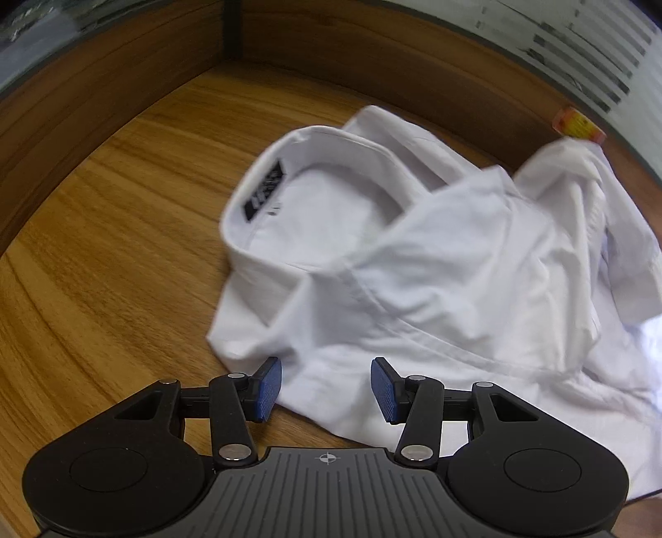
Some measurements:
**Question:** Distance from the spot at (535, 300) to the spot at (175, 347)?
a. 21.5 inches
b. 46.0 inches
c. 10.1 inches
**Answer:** c. 10.1 inches

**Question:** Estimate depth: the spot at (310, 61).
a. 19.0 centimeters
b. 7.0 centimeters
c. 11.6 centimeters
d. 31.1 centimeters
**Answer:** d. 31.1 centimeters

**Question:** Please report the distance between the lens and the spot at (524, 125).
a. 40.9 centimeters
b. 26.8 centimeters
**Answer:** b. 26.8 centimeters

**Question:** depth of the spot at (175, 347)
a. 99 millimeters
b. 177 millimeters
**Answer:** b. 177 millimeters

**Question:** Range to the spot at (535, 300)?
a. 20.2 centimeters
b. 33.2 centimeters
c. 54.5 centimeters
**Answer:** a. 20.2 centimeters

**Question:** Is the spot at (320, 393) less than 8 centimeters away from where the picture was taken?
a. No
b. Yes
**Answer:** a. No

